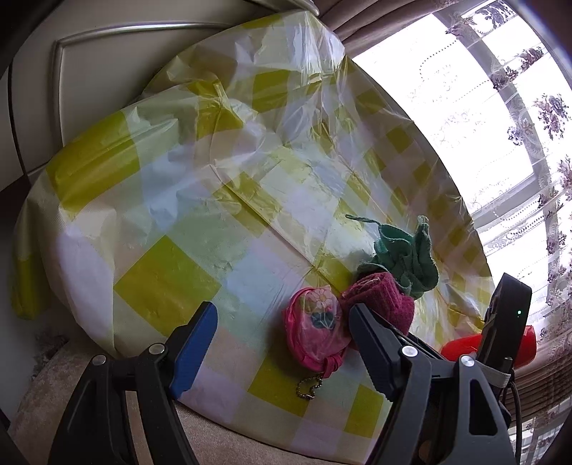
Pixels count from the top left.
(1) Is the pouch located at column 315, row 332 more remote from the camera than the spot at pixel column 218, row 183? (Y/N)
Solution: N
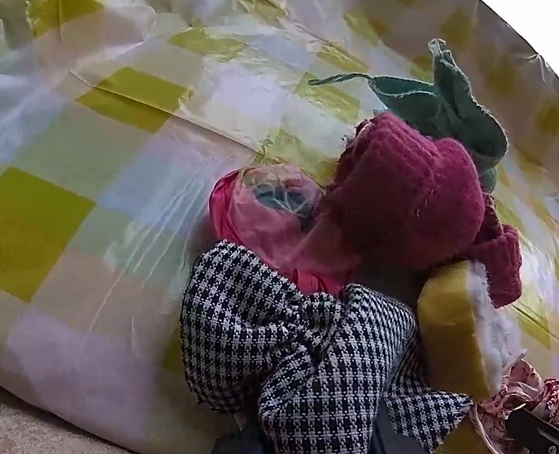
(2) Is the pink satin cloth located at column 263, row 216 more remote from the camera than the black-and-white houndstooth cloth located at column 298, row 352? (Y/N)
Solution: Y
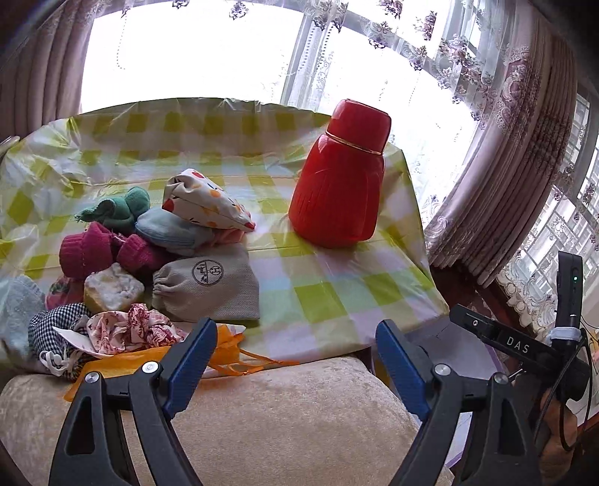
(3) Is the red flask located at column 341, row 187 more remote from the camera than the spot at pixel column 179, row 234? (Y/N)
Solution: Y
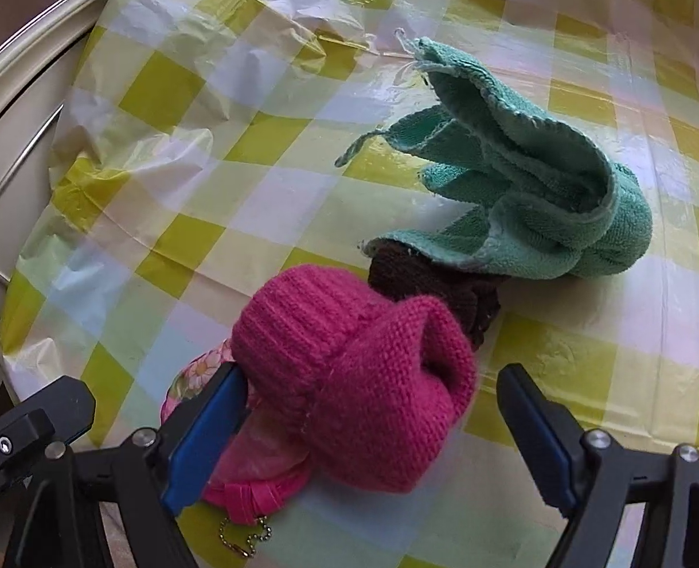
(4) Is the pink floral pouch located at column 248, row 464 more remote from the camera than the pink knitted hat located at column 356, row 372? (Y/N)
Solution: Y
